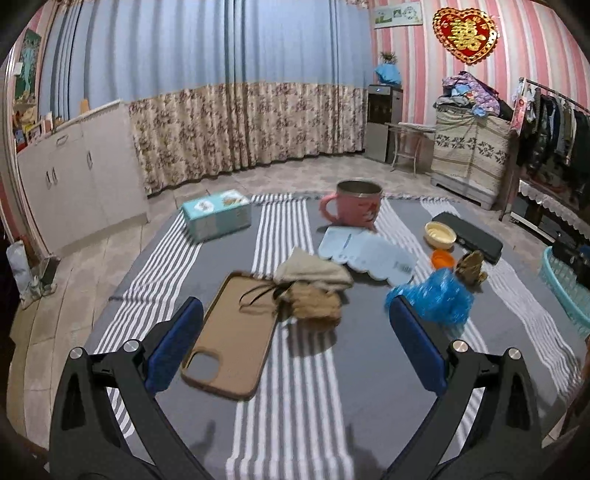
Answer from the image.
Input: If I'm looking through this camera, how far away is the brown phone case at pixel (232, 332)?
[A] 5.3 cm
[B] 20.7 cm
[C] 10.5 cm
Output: B
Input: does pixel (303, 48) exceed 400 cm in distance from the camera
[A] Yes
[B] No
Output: B
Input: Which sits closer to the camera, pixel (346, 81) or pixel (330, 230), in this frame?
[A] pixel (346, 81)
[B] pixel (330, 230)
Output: B
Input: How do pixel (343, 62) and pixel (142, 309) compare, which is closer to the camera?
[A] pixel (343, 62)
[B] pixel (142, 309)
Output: B
